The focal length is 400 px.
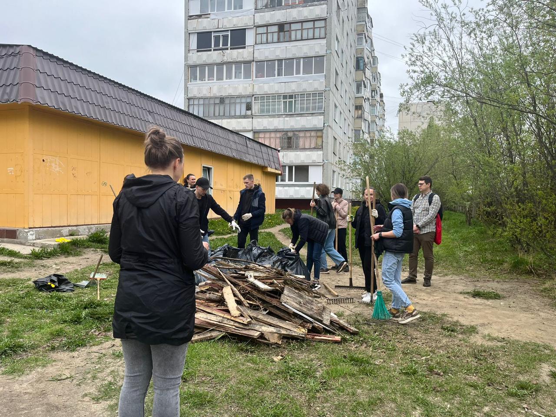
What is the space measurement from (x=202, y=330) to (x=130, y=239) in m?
2.90

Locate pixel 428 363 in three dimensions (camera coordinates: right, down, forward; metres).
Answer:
(1.57, 1.62, 4.19)

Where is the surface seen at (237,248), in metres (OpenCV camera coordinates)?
(-0.88, 0.87, 8.68)

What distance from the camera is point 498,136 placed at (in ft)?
37.3

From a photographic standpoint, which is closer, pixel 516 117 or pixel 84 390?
pixel 84 390

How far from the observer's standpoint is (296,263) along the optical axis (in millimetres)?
7797

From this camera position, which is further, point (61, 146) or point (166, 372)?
point (61, 146)

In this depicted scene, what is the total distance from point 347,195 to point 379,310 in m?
36.8

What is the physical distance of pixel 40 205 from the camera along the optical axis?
1003 cm

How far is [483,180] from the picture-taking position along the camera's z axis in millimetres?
11625

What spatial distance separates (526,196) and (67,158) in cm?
1196

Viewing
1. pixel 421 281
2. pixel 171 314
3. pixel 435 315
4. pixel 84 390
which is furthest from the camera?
pixel 421 281

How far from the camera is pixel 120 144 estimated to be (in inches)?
502

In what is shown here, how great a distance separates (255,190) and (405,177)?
14821 millimetres

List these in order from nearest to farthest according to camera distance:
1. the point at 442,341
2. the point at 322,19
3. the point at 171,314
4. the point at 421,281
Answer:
the point at 171,314
the point at 442,341
the point at 421,281
the point at 322,19

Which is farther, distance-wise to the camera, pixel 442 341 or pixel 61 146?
pixel 61 146

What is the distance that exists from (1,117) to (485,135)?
45.1 feet

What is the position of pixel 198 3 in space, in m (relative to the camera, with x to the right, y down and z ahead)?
(-6.85, -17.65, 34.47)

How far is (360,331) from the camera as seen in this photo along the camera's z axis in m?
5.21

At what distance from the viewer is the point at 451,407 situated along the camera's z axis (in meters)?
3.32

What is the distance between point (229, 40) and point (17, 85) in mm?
27811

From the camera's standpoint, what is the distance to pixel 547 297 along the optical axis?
7406 mm

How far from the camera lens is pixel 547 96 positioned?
7.70 m
